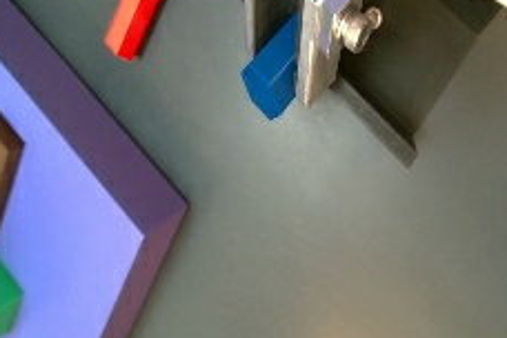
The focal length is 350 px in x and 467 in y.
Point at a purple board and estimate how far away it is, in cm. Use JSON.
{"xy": [87, 225], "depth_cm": 22.0}
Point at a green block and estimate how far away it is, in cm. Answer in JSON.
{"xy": [5, 296], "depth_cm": 23.9}
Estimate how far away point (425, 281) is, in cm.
20.6
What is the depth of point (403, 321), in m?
0.213
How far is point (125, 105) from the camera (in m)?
0.267
